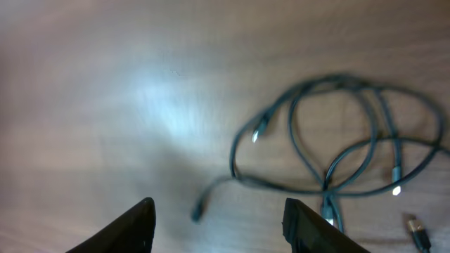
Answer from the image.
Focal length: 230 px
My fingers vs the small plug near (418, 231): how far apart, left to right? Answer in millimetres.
224 millimetres right
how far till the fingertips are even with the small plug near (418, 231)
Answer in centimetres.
approximately 11.6 centimetres
